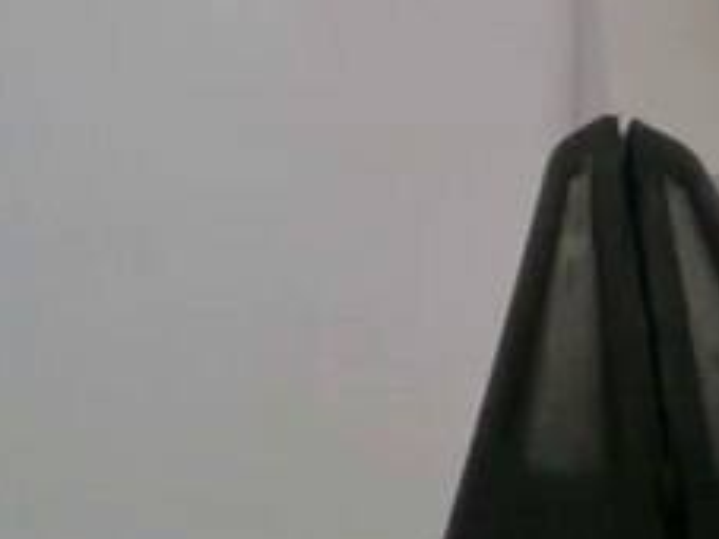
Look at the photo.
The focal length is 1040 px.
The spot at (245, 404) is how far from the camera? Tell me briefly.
The distance between the lens and the spot at (245, 404) is 690 millimetres.
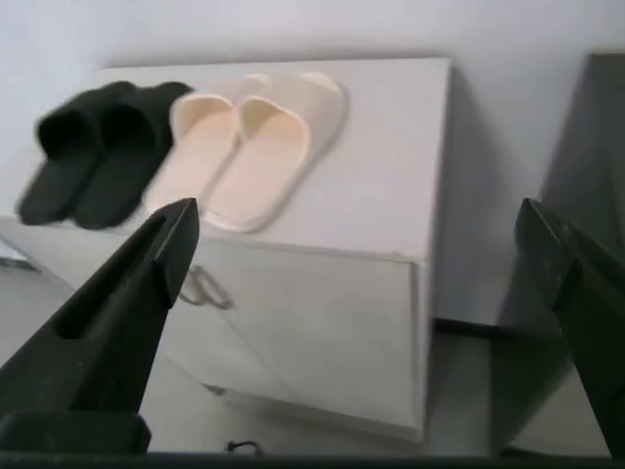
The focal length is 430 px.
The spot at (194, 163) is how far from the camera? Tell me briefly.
The distance between the lens and the spot at (194, 163) is 446 millimetres.
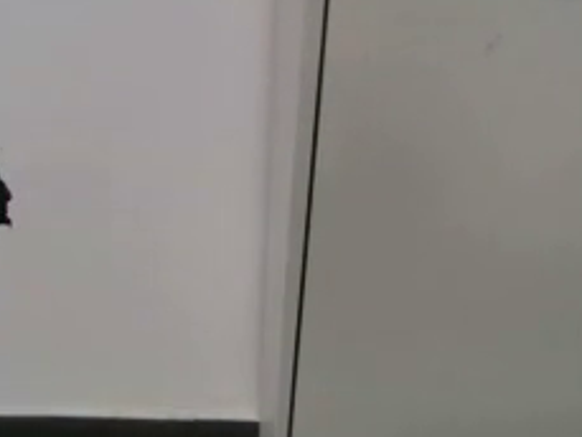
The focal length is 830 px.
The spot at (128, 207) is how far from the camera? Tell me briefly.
The distance between the lens and the spot at (128, 207) is 640 millimetres.
